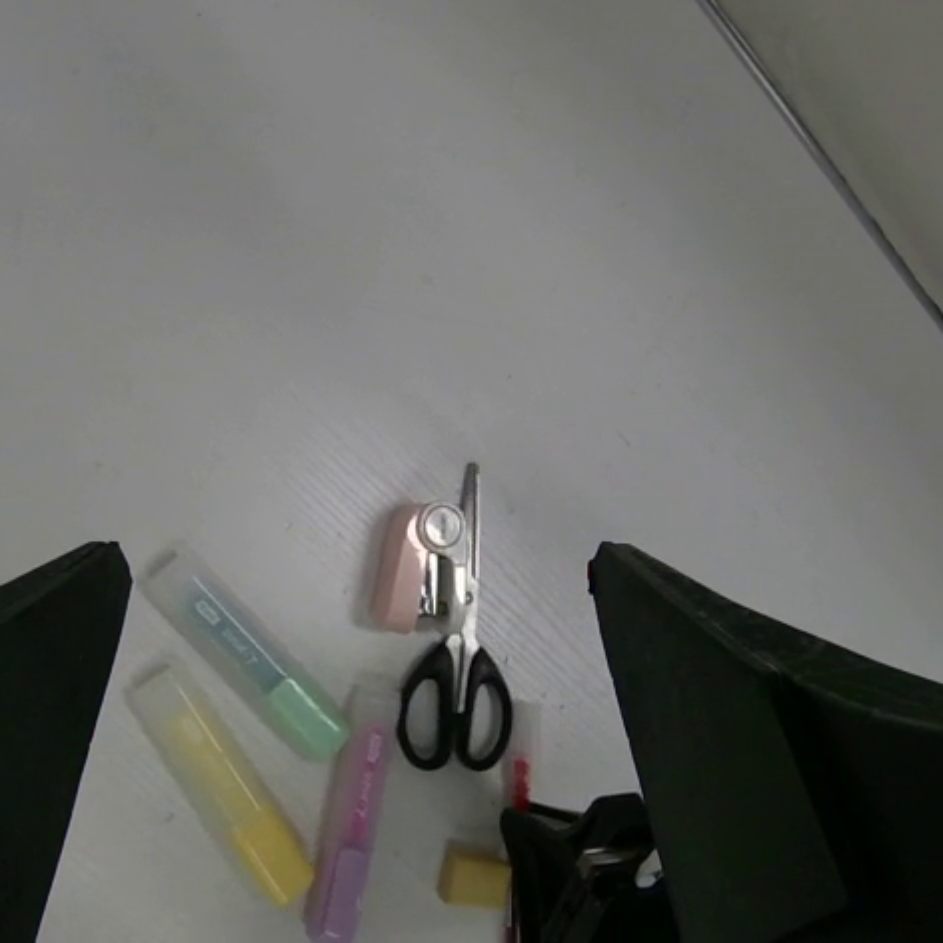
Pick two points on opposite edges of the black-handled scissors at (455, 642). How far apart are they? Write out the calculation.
Real size ≈ 12.8 cm
Edges: (455, 510), (455, 758)
Size in pixels = 758 - 510 = 248 px
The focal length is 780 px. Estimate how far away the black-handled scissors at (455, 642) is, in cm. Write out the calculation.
Distance = focal length × real size / size in pixels = 780 × 12.8 / 248 = 40.3 cm
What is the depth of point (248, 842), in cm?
34.2
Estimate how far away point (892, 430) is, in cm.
54.8
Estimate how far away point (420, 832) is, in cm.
38.7
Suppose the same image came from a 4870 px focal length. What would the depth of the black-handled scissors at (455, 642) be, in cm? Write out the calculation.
Distance = focal length × real size / size in pixels = 4870 × 12.8 / 248 = 251.4 cm
